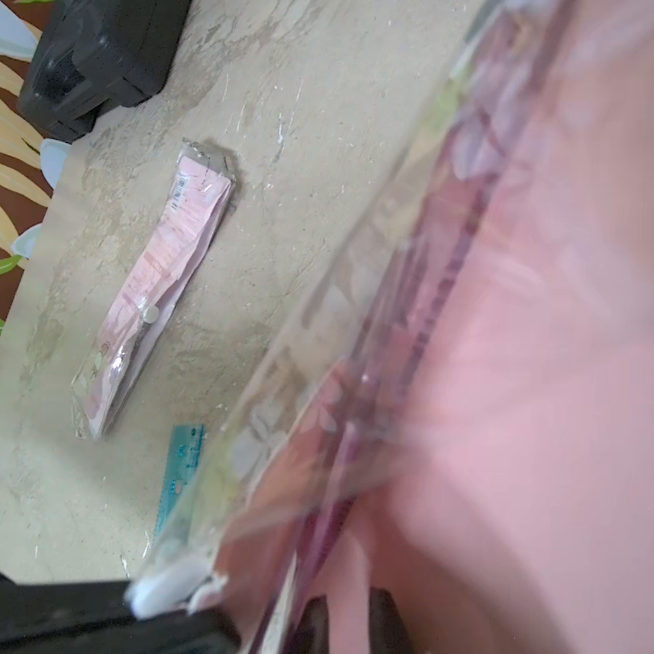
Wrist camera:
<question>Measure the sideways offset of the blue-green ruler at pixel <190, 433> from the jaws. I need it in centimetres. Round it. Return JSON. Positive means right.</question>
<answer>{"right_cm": -10}</answer>
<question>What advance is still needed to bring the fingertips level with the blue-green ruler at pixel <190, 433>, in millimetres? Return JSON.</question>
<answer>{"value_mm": 171}</answer>
